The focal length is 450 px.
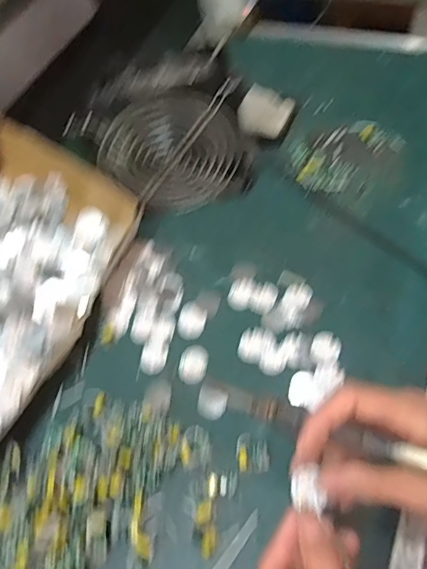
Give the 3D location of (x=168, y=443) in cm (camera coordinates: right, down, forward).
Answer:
(-3.7, 12.9, 36.9)

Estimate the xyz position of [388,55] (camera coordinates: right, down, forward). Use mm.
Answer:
(233, -305, 604)

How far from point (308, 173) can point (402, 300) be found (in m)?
0.17

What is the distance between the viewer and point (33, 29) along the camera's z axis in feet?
2.04

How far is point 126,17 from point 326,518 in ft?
3.02

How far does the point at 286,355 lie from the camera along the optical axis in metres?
0.40

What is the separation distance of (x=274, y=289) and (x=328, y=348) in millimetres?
77

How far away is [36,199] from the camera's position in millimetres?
483

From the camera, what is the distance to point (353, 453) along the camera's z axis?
0.911 feet

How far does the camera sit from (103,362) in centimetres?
42.2

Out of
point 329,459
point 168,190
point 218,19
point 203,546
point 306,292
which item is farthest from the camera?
point 218,19

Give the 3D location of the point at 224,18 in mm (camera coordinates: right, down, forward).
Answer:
(14, -360, 615)

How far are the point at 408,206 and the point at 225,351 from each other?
0.24 metres

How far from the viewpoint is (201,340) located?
1.390 ft

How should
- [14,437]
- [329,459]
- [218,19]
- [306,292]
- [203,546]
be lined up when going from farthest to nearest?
[218,19], [306,292], [14,437], [203,546], [329,459]

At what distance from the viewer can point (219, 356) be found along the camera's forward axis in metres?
0.41

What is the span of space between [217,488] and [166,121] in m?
0.32

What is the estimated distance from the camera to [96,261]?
469 mm

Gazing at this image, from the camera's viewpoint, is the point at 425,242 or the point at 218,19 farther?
the point at 218,19

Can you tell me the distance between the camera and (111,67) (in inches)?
36.82

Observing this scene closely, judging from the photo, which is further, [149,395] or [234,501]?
[149,395]

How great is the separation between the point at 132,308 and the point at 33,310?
93 mm

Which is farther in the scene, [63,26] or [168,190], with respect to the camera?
[63,26]
